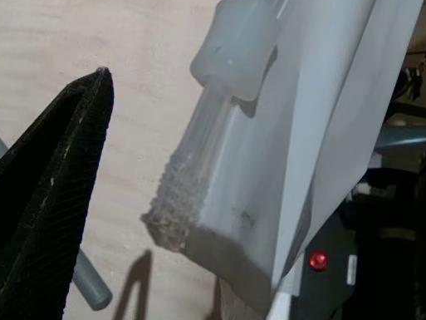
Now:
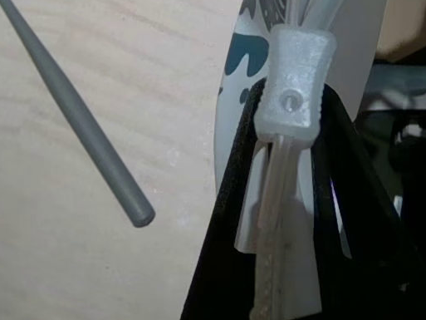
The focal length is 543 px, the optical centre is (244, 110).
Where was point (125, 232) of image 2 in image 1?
[84, 315]
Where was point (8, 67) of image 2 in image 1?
out of view
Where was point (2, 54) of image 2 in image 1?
out of view
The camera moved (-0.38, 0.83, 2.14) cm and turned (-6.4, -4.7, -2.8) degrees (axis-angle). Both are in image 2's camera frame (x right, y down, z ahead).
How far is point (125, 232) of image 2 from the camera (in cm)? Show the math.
In image 1: (84, 315)
Lens distortion: small
Without the rotation = (84, 315) rotated by (6.4, 4.7, 2.8) degrees = (128, 238)
Parallax in y = 238 - 232 = 6 px, too small to triangulate
Depth by eye ~ 23.1 cm
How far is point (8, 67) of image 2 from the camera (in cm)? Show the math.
In image 1: out of view, so can't triangulate
Depth by eye ~ 25.3 cm
